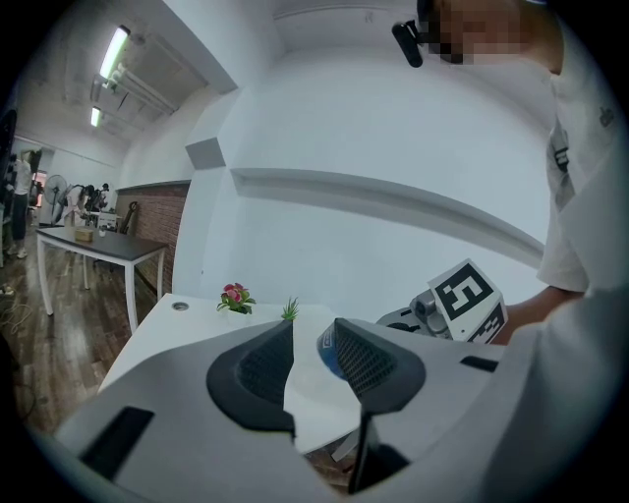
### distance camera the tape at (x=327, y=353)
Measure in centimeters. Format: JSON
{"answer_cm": 17.7}

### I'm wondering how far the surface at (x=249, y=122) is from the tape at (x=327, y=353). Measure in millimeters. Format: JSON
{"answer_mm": 1389}

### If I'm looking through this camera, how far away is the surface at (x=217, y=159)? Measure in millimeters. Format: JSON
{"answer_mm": 825}

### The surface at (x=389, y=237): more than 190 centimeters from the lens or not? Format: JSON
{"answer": false}

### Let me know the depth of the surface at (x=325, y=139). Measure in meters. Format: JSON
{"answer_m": 0.732}

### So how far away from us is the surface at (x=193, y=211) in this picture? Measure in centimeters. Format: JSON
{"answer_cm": 90.6}

